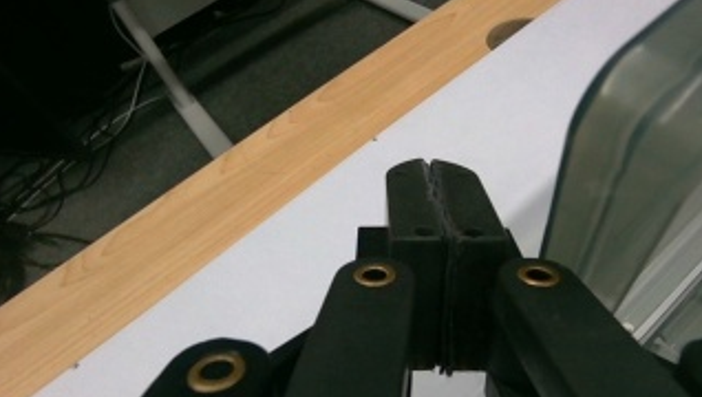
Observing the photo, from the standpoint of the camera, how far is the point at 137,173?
1482 mm

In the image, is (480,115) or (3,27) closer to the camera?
(480,115)

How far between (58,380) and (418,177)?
0.23 metres

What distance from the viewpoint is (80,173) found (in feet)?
5.08

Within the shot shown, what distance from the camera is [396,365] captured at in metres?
0.06

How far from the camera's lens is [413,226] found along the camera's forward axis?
90 millimetres

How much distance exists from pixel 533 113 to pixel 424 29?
0.511ft

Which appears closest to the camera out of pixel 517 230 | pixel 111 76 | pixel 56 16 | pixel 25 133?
pixel 517 230

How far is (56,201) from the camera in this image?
1488 millimetres

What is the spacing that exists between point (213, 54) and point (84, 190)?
65.8 cm

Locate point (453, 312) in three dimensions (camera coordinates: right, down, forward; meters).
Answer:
(0.019, 0.021, 0.086)

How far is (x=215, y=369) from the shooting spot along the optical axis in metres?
0.06

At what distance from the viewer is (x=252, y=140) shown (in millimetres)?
360

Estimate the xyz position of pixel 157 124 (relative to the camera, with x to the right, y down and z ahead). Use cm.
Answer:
(-61.3, -23.5, 161.0)

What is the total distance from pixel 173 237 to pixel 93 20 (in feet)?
5.15

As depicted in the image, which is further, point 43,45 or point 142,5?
point 43,45

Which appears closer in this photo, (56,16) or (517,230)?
(517,230)

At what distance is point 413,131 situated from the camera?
290mm

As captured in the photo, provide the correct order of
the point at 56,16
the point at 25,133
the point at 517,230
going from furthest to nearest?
the point at 56,16
the point at 25,133
the point at 517,230

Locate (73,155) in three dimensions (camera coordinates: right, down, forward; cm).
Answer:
(-73.9, -11.4, 136.3)

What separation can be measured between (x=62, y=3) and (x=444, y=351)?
5.912ft

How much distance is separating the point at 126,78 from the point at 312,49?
2.175 feet

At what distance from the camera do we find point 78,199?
1.47m
